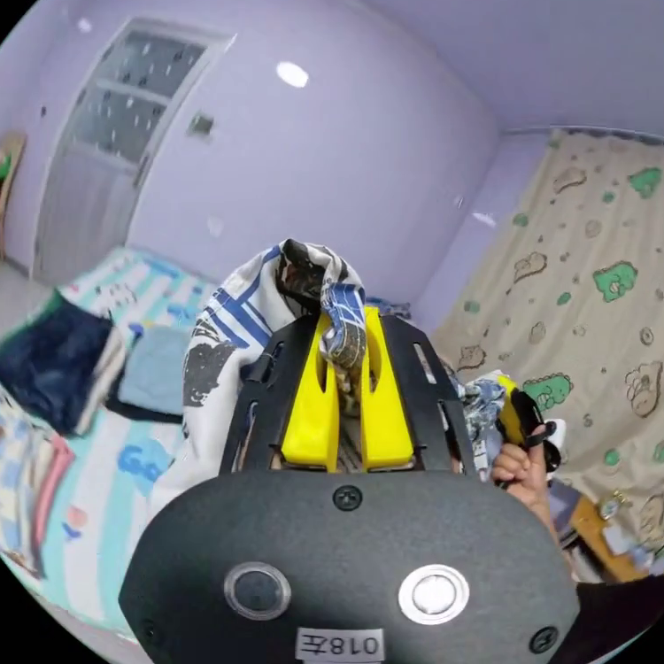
what depth is pixel [319, 96] at
Give it in cm. 113 centimetres
Give me the range from the camera to pixel [304, 196]. Give it in cm. 143 centimetres
Depth reading at pixel [508, 330] (cm)? 123 centimetres
Pixel [531, 149] is how far from the camera (cm)? 125 centimetres
Please tell me the depth of pixel [306, 110] as seen from the camera. Give it in cm. 116 centimetres
How far from the camera would you say pixel [515, 304] is (cm)? 122 centimetres
i need the depth for pixel [341, 126]
Give it in cm. 126 centimetres
